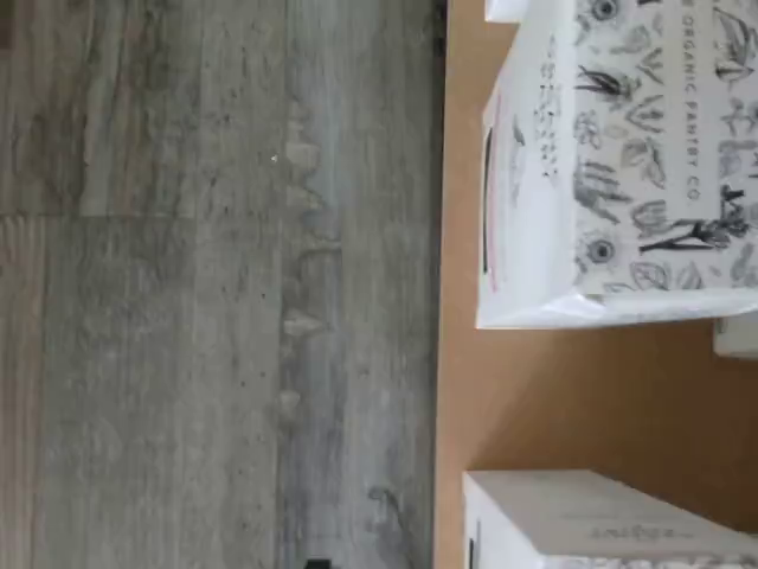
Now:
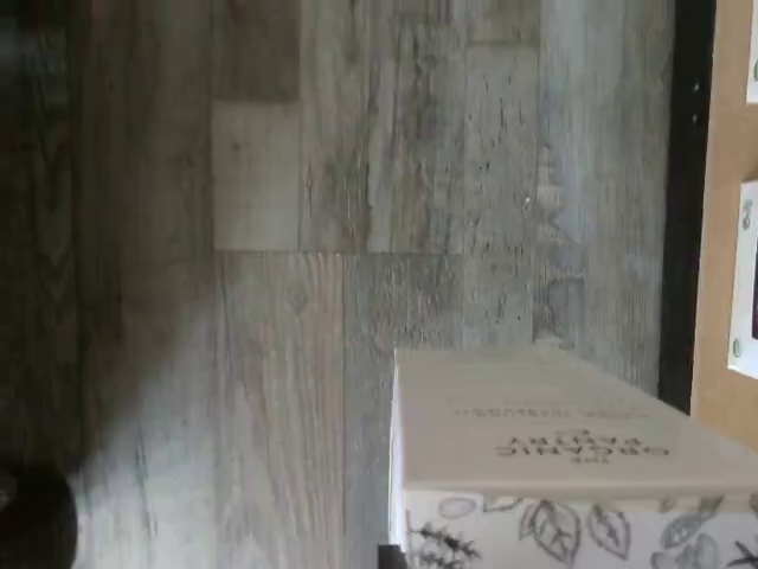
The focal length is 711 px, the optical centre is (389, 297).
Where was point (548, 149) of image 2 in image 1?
[299, 103]
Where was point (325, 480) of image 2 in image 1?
[9, 503]
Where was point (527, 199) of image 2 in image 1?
[274, 158]
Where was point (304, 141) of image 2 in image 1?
[13, 89]
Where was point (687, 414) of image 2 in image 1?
[436, 390]
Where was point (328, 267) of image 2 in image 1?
[30, 232]
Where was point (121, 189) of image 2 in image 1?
out of view
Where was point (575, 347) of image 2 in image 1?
[332, 332]
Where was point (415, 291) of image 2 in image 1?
[136, 261]
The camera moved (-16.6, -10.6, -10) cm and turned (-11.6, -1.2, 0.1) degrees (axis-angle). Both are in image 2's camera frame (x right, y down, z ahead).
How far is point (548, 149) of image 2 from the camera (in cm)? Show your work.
In image 1: (299, 103)
Lens distortion: small
Without the rotation = (299, 103) rotated by (11.6, 1.2, -0.1) degrees = (307, -62)
Disparity in x = 307 - 548 = -241 px
Pixels from centre = 307 - 389 = -82 px
Depth = (focal length × move right - pixels from centre × move ahead) / disparity = (711 × (-16.6) - (-82) × (-10)) / (-241) = (-11802.6 - 820) / (-241) = -12622.6 / (-241) = 52.4 cm
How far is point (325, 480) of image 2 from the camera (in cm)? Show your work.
In image 1: (9, 503)
Lens distortion: small
Without the rotation = (9, 503) rotated by (11.6, 1.2, -0.1) degrees = (42, 353)
Disparity in x = 42 - 325 = -283 px
Pixels from centre = 42 - 389 = -347 px
Depth = (focal length × move right - pixels from centre × move ahead) / disparity = (711 × (-16.6) - (-347) × (-10)) / (-283) = (-11802.6 - 3470) / (-283) = -15272.6 / (-283) = 54.0 cm
